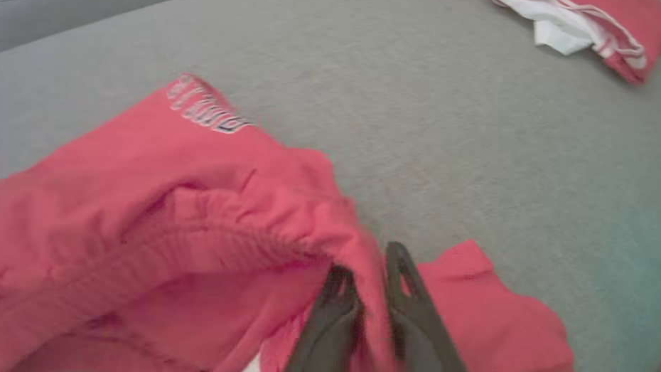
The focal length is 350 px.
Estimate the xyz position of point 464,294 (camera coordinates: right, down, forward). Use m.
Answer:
(0.070, 0.057, 0.170)

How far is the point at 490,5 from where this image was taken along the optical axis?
1.189 feet

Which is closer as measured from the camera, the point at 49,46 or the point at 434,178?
the point at 434,178

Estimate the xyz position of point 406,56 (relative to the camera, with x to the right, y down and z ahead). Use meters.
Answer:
(0.064, -0.108, 0.297)

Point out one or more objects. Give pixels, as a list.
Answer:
- garment (130,215)

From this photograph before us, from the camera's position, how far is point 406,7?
0.349m

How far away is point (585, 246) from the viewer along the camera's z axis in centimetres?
20.8

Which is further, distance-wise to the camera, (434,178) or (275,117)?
(275,117)

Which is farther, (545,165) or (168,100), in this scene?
(545,165)

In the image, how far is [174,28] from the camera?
0.321m

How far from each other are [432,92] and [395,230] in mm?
128

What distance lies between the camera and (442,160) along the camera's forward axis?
0.767 ft

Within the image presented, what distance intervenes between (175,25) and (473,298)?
32.3cm

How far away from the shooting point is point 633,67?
0.927ft

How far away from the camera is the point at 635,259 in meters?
0.209

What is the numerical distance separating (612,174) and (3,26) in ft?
2.206

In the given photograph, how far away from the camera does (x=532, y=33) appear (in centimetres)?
33.3

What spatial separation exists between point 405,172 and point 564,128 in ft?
0.482
